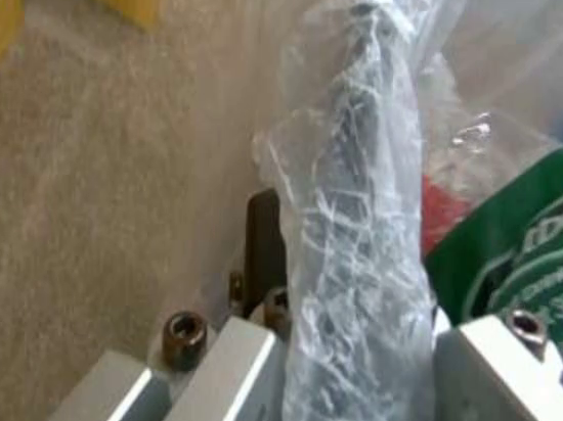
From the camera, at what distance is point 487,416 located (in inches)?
3.29

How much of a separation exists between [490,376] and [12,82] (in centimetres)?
54.0

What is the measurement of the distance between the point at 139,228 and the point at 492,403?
0.467 m

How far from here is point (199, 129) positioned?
1.867ft

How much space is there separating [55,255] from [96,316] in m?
0.059

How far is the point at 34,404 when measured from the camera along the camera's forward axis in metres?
0.436

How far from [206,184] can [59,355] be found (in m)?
0.198

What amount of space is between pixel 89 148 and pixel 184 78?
12.8 centimetres

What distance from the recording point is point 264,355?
87 millimetres

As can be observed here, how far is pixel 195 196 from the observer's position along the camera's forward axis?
54.8 centimetres

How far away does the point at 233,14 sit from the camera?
0.629 metres

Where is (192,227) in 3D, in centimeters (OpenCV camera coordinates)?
(-9.6, 1.3, 53.8)

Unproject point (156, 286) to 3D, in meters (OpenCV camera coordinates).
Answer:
(-0.127, 0.057, 0.504)

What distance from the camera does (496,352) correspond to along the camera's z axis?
0.279 feet

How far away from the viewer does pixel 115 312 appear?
482 mm

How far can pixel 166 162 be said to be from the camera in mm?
543

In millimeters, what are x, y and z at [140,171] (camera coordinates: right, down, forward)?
(-151, -32, 531)
